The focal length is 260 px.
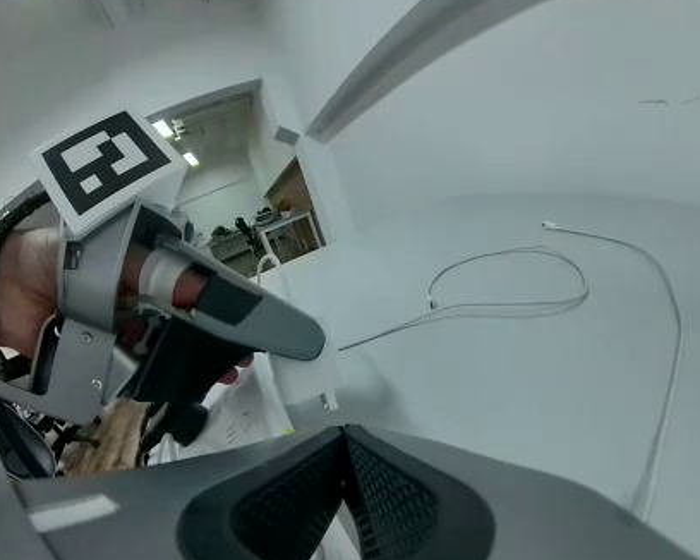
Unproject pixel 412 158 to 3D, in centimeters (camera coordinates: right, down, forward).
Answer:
(34.7, -68.0, 135.4)

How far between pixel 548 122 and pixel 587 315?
2.667 ft

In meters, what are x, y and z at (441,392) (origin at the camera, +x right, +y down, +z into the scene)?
(0.069, 0.084, 0.176)

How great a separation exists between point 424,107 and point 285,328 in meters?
1.351

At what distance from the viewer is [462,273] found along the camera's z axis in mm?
349

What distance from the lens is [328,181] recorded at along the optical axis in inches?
98.99

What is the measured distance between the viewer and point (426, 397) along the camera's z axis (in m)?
0.176

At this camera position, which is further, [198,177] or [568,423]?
[198,177]

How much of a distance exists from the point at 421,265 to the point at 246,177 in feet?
19.113

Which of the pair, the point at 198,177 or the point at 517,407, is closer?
the point at 517,407

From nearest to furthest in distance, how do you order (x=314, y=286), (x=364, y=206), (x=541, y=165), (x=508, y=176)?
1. (x=314, y=286)
2. (x=541, y=165)
3. (x=508, y=176)
4. (x=364, y=206)

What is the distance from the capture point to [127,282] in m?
0.115

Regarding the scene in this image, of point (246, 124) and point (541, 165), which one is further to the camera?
point (246, 124)

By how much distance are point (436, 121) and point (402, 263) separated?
99.2cm

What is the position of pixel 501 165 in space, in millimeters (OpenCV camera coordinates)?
(580, -447, 868)

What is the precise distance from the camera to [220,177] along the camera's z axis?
16.587 ft

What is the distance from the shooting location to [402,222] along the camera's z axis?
81.4 centimetres

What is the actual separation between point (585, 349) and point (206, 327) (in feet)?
0.872

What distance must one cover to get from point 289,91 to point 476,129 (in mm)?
2092

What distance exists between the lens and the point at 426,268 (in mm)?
407

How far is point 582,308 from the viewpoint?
0.197 m

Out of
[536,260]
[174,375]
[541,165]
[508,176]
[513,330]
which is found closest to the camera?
[174,375]

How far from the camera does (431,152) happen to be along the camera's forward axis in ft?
3.927
